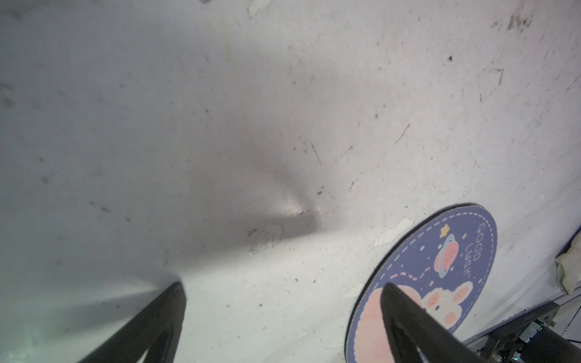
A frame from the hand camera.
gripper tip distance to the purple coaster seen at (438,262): 14.9 cm
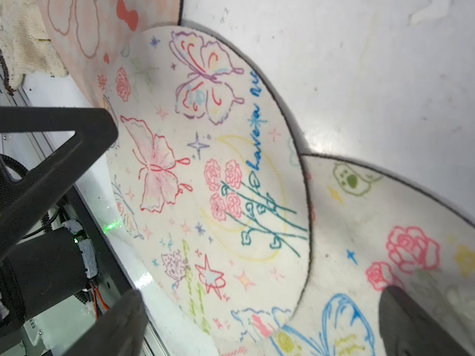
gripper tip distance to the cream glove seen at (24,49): 31.2 cm
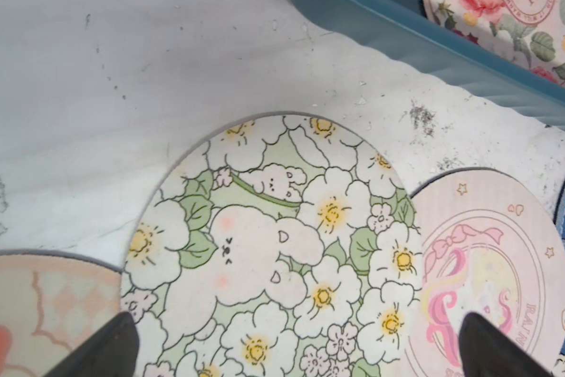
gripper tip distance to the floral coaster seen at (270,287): 9.5 cm
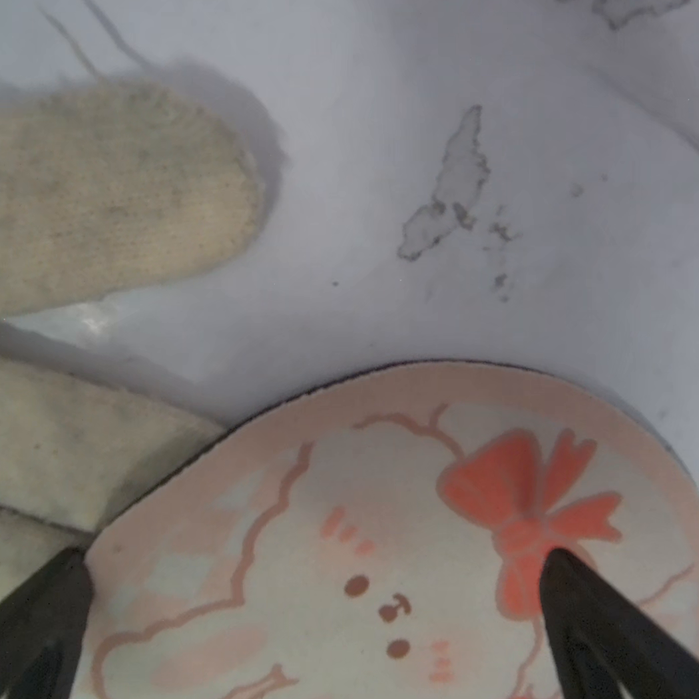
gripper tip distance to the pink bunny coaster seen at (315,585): 0.7 cm
